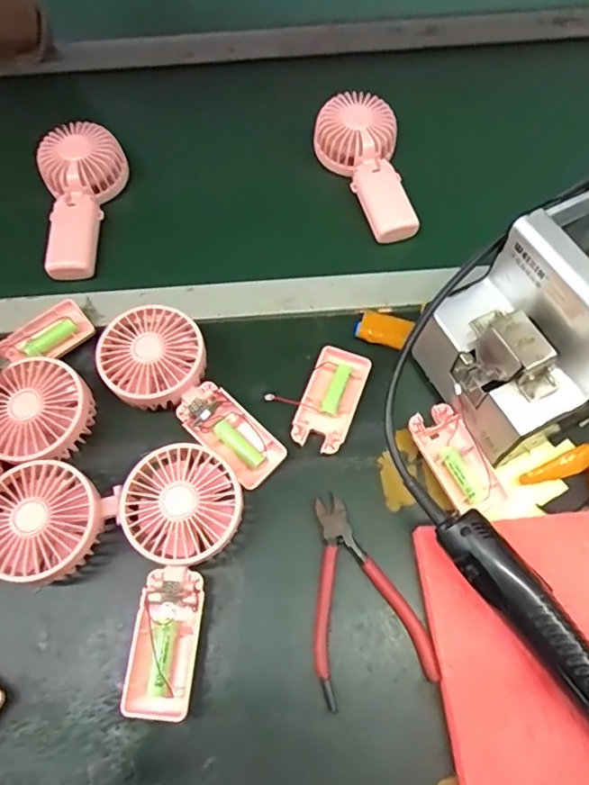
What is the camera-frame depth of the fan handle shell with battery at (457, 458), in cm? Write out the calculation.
Edges: (432, 407), (495, 507)
Physical size parallel to the image plane ~ 9.8 cm
Size in pixels = sqrt((495 - 432)**2 + (507 - 407)**2) = 118 px
Focal length ~ 540 px
Depth = focal length * physical size / size in pixels = 540 * 9.8 / 118 = 44.8 cm
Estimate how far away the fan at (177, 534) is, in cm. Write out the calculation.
Edges: (185, 442), (162, 721)
Physical size parallel to the image plane ~ 20.9 cm
Size in pixels = sqrt((185 - 162)**2 + (721 - 442)**2) = 280 px
Depth = focal length * physical size / size in pixels = 540 * 20.9 / 280 = 40.3 cm
